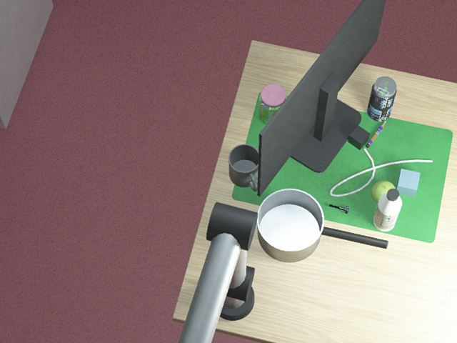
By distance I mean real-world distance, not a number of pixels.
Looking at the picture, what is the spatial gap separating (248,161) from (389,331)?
1.931 ft

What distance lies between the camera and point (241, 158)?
2784 mm

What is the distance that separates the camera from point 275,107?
2737mm

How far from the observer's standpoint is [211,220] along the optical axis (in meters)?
2.161

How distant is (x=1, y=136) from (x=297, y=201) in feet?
4.812

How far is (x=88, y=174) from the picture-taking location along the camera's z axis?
3690mm

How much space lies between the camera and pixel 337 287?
2.642 meters

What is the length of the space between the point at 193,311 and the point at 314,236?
664 millimetres

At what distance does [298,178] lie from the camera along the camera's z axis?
2770 millimetres

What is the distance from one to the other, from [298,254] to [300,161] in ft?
0.949

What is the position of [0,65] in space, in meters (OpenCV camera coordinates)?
(-0.786, -0.365, 3.561)

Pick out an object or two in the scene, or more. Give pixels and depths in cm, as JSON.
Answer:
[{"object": "monitor", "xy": [314, 102], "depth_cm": 260.2}, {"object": "bottle", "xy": [388, 210], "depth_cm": 258.4}]

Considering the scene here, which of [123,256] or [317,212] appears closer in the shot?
[317,212]

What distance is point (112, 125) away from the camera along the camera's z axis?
377.0 centimetres

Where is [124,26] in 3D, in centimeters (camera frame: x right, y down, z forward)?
(-39.6, -55.5, 394.6)

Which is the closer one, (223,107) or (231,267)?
(231,267)

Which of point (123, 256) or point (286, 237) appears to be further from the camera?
point (123, 256)

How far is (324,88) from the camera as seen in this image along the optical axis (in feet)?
8.409
